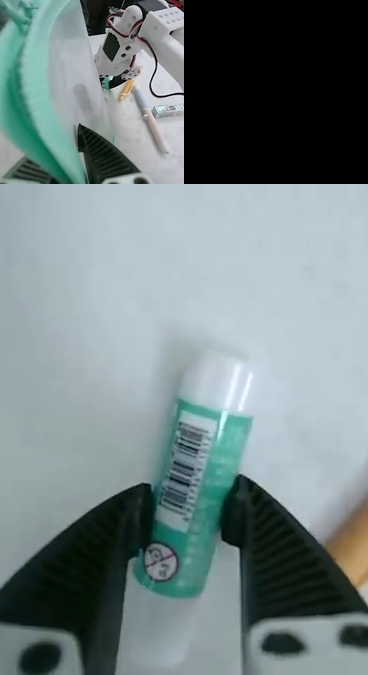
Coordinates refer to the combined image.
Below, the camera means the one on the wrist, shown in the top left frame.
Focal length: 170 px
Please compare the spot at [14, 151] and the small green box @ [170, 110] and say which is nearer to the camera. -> The spot at [14, 151] is in front.
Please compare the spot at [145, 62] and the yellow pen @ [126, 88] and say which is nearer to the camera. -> The yellow pen @ [126, 88] is in front.
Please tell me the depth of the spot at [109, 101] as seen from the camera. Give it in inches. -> Around 12.7 in.
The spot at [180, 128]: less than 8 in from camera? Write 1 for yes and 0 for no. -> 0
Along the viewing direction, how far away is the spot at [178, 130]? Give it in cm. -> It's 28.8 cm away.
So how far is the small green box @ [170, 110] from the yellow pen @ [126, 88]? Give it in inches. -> Approximately 3.4 in.
